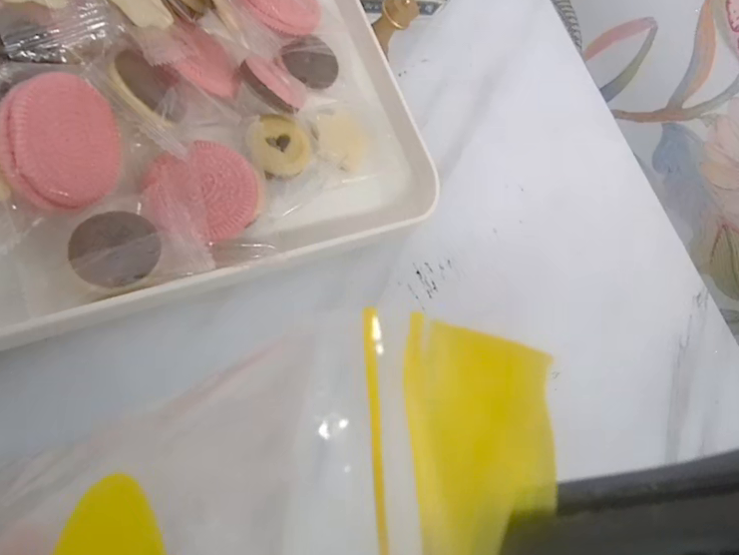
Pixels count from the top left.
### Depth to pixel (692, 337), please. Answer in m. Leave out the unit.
0.490

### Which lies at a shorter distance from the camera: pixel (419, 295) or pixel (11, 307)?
pixel (11, 307)

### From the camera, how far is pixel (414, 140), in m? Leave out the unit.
0.362

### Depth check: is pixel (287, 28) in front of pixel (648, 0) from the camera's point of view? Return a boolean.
true

